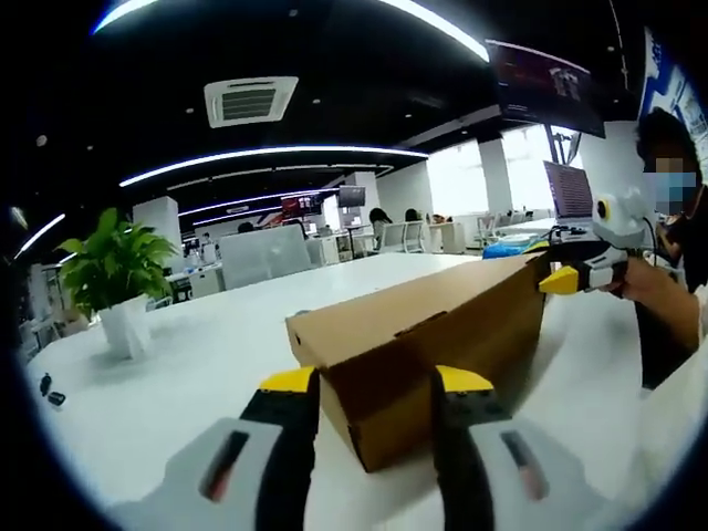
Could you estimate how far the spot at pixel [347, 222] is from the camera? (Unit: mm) 3990 mm
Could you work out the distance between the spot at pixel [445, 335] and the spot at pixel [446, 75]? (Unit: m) 3.565 m
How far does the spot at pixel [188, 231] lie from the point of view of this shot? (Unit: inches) 189.7 in
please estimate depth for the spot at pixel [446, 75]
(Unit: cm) 226.3 cm
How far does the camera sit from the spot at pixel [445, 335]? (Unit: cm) 14.3 cm
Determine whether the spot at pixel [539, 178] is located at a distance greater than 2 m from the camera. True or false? true
